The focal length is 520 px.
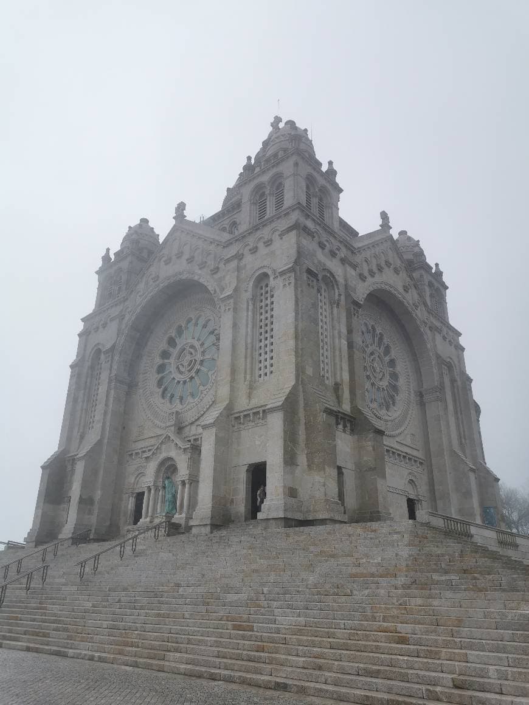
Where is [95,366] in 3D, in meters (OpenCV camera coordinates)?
(-10.54, 0.85, 32.53)

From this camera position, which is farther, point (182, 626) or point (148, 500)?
point (148, 500)

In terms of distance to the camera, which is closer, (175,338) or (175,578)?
(175,578)

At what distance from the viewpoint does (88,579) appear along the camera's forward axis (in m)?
15.1

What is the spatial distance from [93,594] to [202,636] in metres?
5.36

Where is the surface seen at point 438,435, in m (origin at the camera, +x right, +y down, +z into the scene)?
(9.55, 4.55, 28.66)

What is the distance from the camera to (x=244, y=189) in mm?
26219

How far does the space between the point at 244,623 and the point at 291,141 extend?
22.8 m

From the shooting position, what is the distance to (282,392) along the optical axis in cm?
1942

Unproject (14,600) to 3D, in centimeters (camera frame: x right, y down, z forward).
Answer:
(-718, 713, 1503)

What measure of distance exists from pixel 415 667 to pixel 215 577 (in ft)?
20.0

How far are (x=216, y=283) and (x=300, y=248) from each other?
560 centimetres

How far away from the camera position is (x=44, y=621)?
1276 centimetres

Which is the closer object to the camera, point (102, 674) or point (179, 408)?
point (102, 674)

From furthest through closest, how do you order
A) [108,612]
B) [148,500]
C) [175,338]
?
[175,338] → [148,500] → [108,612]

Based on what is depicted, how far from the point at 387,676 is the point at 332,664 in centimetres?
84

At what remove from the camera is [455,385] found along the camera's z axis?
106 feet

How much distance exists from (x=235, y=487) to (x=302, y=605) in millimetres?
10580

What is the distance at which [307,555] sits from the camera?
476 inches

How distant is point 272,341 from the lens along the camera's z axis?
21.8 meters

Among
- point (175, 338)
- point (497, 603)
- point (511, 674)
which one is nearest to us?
point (511, 674)

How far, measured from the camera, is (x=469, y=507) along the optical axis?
2728cm

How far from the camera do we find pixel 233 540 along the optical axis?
15.4 m
